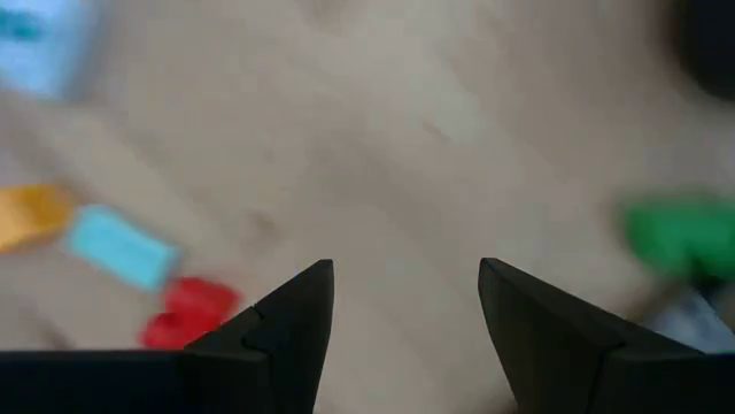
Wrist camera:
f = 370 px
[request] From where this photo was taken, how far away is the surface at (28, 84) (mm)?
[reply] 223 millimetres
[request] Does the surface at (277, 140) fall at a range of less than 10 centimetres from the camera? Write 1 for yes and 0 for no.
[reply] 0
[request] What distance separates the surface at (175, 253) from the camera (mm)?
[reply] 248 millimetres
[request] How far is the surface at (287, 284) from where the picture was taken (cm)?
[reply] 8.5 centimetres
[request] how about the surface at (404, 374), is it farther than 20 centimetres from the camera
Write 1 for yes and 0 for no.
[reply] 1
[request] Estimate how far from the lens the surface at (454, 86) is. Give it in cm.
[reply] 23.7 centimetres
